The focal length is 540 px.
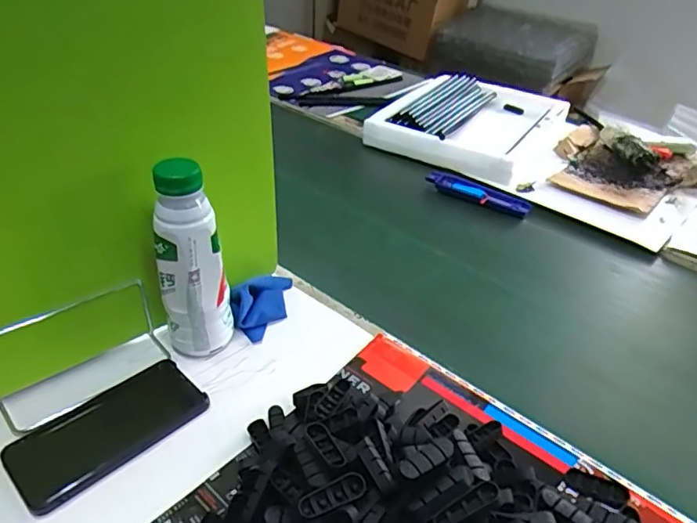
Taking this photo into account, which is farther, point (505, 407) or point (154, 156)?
point (505, 407)

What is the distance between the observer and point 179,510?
0.418 m

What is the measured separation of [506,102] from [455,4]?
63.37 inches

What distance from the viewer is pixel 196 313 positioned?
519mm

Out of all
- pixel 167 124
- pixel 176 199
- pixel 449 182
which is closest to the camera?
pixel 167 124

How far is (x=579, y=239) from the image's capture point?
0.812 m

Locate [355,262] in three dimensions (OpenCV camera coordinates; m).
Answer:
(0.009, 0.002, 0.700)

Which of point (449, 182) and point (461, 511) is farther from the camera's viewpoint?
point (449, 182)

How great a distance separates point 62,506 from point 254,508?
6.36 inches

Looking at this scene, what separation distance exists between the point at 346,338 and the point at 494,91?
2.660 ft

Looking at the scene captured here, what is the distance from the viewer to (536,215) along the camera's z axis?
2.784 feet

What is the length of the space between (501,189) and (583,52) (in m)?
1.761

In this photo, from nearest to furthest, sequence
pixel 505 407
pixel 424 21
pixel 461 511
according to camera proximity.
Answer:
pixel 461 511 → pixel 505 407 → pixel 424 21

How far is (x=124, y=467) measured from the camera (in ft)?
1.479

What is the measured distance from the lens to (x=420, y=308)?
672 millimetres

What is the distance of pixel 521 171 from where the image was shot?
882 mm

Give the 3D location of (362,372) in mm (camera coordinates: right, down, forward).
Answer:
(14, 112, 544)

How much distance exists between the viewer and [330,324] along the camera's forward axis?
59.8cm

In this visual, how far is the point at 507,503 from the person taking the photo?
1.239ft

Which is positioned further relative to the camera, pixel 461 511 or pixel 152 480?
pixel 152 480

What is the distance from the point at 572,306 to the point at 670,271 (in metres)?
0.171

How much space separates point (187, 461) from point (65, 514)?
0.315 ft

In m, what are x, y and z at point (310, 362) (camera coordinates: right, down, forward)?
(-0.039, 0.103, 0.546)
